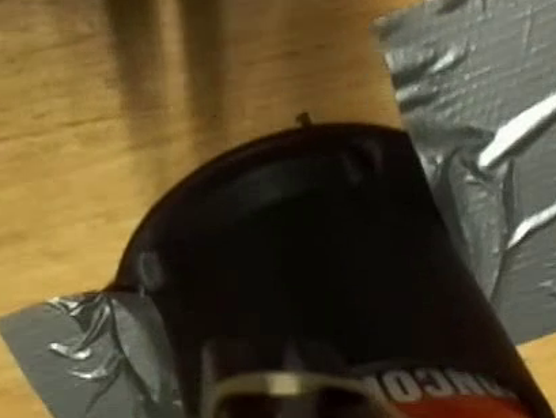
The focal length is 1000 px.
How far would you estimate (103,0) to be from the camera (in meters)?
0.215

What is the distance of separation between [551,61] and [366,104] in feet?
0.143

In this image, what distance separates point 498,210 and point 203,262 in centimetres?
8.4

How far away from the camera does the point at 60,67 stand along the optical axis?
22.2 centimetres

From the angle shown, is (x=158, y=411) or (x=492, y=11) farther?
(x=158, y=411)

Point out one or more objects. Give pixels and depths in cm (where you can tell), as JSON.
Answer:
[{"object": "pale elastic", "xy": [284, 383]}, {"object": "bottle", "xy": [305, 259], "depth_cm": 23.0}]

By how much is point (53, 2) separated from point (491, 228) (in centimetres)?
13.4

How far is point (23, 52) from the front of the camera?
0.218 m

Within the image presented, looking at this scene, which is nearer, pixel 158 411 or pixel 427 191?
pixel 427 191

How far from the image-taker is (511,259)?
0.291 m

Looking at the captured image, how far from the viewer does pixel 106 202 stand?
0.815ft

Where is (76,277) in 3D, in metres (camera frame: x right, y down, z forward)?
(-0.054, 0.018, 0.261)

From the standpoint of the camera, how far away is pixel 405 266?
0.772 feet

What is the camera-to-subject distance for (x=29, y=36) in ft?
0.708

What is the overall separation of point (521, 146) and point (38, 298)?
12.9 cm

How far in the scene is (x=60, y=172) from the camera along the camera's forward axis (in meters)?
0.240

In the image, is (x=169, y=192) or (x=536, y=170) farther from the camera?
(x=536, y=170)

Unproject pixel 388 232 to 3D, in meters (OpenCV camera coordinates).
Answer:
(0.025, 0.006, 0.241)
